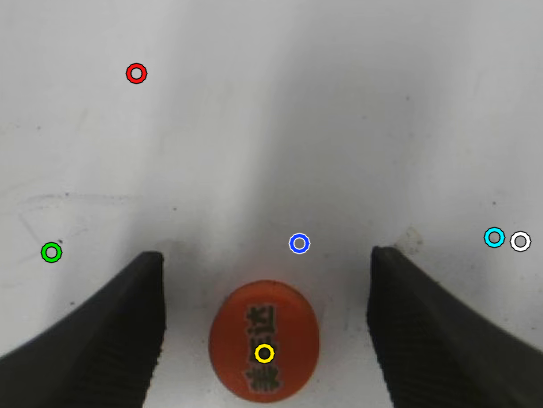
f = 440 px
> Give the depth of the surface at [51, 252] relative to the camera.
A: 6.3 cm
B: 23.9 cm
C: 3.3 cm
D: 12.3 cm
D
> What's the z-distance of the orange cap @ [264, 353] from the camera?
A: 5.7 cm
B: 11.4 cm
B
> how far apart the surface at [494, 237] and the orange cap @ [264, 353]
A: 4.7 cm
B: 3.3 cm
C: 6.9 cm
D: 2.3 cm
C
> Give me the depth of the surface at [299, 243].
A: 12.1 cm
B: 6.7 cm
A
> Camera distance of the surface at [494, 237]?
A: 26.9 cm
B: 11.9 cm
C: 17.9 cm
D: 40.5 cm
B
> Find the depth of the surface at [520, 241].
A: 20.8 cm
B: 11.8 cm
B
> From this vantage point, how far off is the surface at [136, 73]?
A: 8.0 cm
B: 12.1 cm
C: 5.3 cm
B
